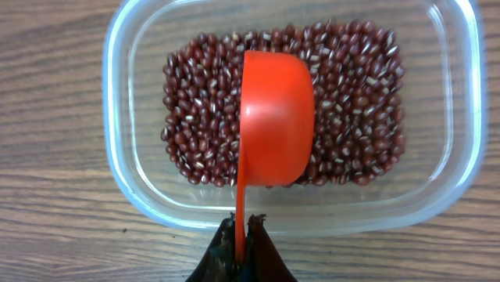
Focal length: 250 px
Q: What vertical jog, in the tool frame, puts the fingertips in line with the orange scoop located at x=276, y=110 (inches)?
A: up by 1.7
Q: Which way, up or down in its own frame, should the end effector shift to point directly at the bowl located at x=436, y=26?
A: up
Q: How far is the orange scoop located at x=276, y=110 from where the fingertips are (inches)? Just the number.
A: 1.8
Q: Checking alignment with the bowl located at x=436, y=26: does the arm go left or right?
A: right
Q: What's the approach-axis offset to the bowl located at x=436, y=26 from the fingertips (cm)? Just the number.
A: 11.5
